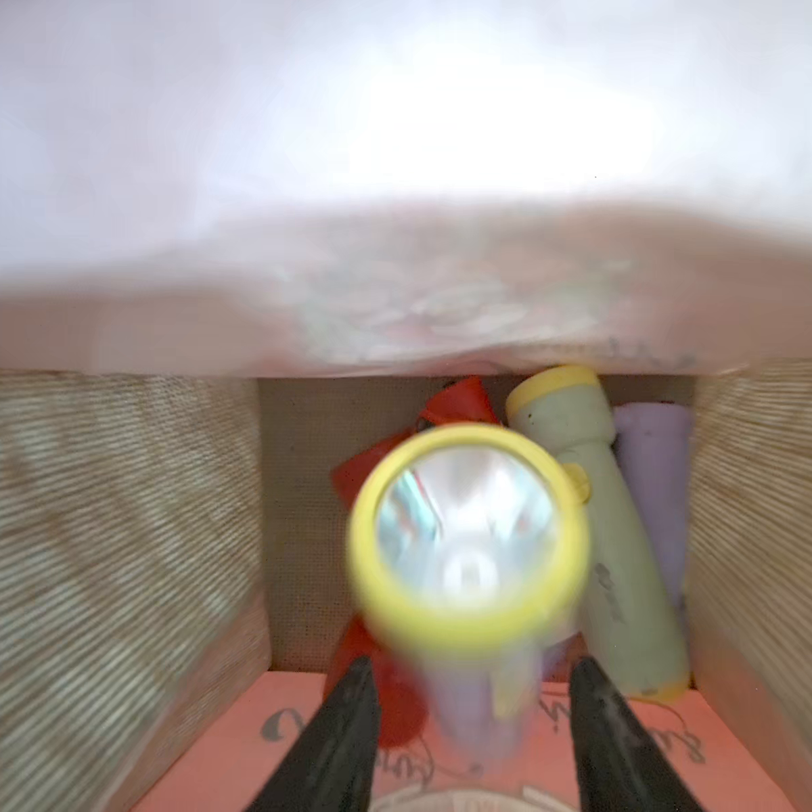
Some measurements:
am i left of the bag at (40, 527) No.
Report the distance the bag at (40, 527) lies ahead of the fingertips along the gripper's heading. 26 mm.
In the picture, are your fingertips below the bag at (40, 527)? Yes.
